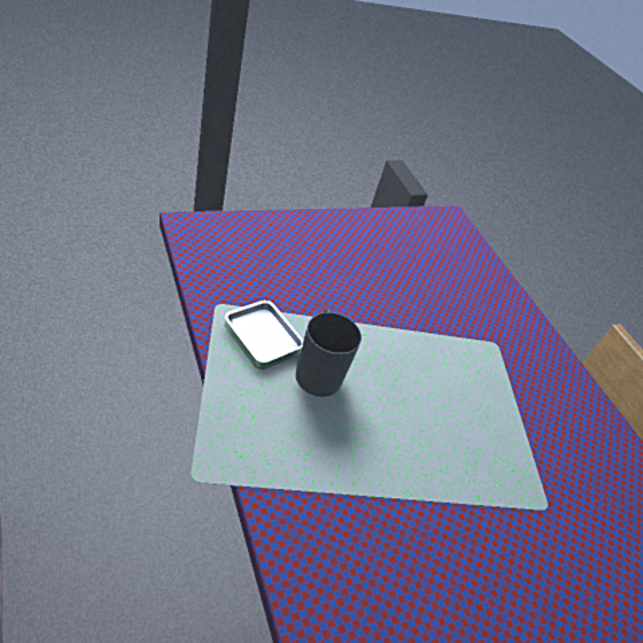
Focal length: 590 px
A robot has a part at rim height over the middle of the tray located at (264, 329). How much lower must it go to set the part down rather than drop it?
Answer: 1.5 cm
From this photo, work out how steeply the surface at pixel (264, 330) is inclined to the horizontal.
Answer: 0°
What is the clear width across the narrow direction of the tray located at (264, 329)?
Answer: 7.3 cm
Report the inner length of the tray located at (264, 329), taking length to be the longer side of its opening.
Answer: 9.5 cm
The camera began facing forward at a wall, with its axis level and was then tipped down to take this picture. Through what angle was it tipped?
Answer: 44°
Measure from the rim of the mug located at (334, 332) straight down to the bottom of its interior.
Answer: 8.7 cm
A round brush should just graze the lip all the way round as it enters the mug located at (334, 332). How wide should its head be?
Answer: 6.9 cm
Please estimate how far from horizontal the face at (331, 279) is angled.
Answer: 0°
